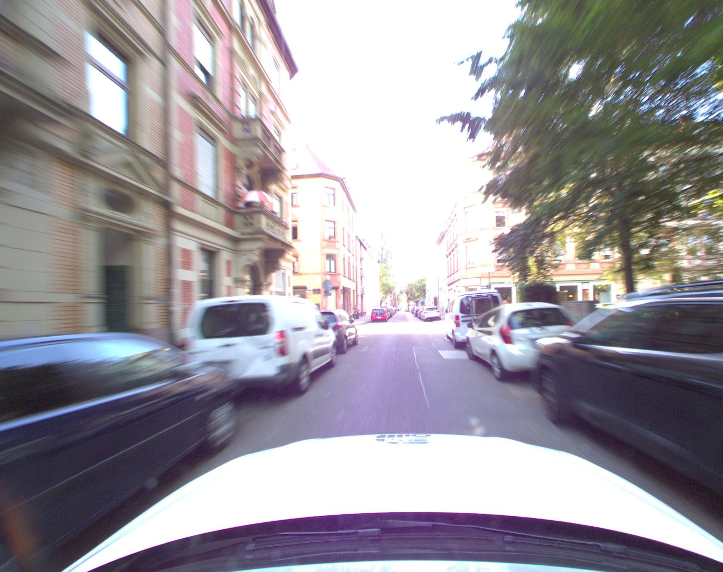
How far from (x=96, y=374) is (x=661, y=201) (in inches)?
416

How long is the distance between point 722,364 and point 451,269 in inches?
1521

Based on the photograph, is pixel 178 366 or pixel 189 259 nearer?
pixel 178 366

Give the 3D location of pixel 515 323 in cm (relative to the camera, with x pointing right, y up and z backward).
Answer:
(307, -74, -644)

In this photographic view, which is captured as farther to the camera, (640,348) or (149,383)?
(149,383)

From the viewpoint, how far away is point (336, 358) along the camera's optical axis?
30.3 ft

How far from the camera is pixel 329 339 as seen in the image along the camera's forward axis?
27.6 feet

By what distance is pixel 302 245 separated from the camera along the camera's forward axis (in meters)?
34.3

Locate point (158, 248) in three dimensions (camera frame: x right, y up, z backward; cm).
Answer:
(-516, 94, -954)

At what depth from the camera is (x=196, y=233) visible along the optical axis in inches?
435

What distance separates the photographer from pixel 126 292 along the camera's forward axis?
9029mm

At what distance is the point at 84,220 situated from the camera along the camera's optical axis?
7432mm

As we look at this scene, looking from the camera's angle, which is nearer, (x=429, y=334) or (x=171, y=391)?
(x=171, y=391)

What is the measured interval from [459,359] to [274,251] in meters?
10.1

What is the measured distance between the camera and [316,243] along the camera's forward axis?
3400 centimetres

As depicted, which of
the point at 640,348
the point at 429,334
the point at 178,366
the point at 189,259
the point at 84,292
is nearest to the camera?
the point at 640,348

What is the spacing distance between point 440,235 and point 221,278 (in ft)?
122

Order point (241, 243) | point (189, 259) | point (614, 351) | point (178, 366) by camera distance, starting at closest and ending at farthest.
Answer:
1. point (614, 351)
2. point (178, 366)
3. point (189, 259)
4. point (241, 243)

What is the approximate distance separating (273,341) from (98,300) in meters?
4.41

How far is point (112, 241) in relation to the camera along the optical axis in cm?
915

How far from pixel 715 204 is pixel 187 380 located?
16566mm

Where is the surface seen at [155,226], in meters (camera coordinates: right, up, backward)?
(-5.19, 1.47, -9.48)

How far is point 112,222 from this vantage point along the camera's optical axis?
8122 mm
